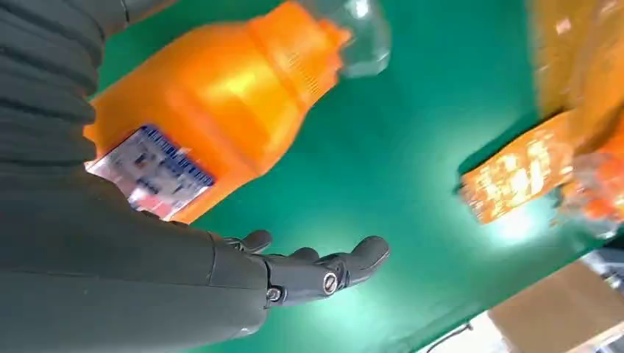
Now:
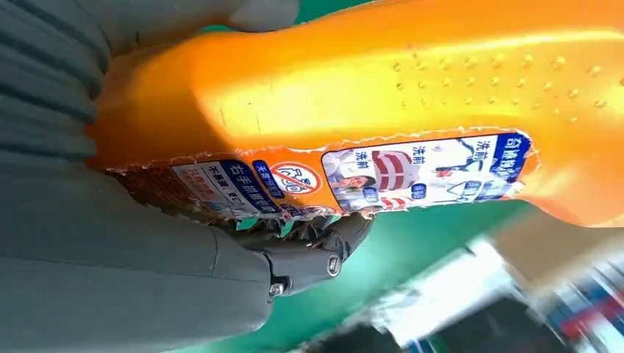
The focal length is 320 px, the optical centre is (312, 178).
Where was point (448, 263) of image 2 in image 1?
[447, 335]
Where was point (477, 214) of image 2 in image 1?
[476, 291]
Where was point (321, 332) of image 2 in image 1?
out of view
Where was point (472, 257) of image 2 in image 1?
[469, 330]
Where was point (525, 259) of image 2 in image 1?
[524, 337]
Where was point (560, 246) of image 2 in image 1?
[559, 326]
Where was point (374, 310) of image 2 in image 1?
out of view
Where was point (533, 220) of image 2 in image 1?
[531, 296]
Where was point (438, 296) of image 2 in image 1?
out of view
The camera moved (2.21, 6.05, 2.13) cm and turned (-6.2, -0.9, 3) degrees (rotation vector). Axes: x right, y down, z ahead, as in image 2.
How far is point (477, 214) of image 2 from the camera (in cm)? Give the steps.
Same point in image 1: (476, 291)
Lens distortion: small
Without the rotation = (476, 291) rotated by (6.2, 0.9, -3) degrees = (482, 246)
Disparity in y = 246 - 214 = 32 px
Pixels from centre = 246 - 178 = 68 px
Depth = (focal length × move down - pixels from centre × move ahead) / disparity = (320 × 6.05 - 68 × 2.13) / 32 = (1936 - 144.84) / 32 = 1791.16 / 32 = 56.0 cm
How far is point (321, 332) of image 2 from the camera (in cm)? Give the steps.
Same point in image 1: out of view, so can't triangulate
Depth ≈ 71.9 cm
